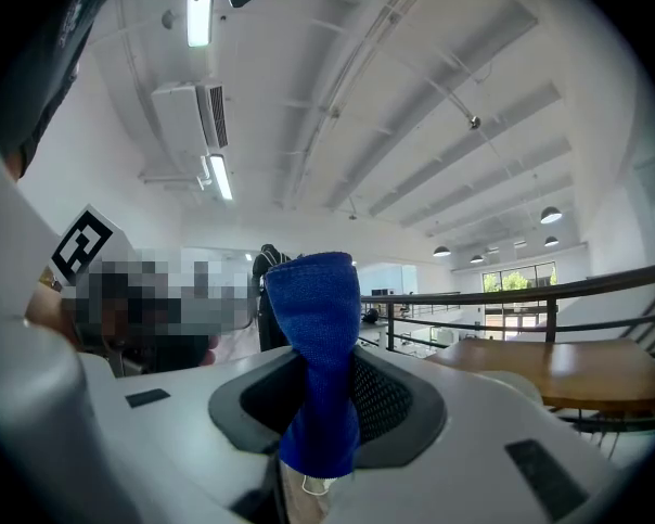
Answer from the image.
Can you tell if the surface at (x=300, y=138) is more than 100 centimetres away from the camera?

Yes

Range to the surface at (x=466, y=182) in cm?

334 centimetres

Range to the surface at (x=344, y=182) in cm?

376 centimetres

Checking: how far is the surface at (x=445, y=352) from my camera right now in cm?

68 centimetres

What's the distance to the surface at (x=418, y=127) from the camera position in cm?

201 centimetres

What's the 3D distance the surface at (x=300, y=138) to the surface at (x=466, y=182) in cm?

418 centimetres

